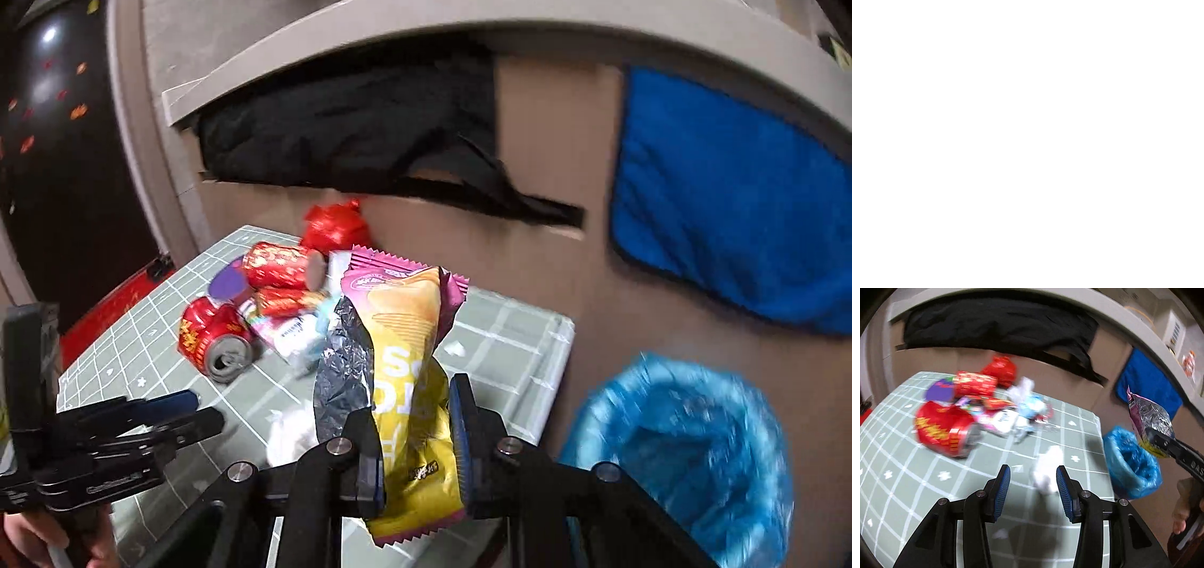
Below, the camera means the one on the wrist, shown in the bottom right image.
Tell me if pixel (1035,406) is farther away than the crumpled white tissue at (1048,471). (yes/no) yes
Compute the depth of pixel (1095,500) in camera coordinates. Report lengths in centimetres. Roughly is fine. 7 centimetres
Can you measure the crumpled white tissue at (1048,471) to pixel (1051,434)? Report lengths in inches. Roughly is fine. 3 inches
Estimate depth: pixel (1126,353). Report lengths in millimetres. 235 millimetres
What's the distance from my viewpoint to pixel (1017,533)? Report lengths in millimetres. 120 millimetres
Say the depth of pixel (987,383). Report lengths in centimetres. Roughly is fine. 24 centimetres
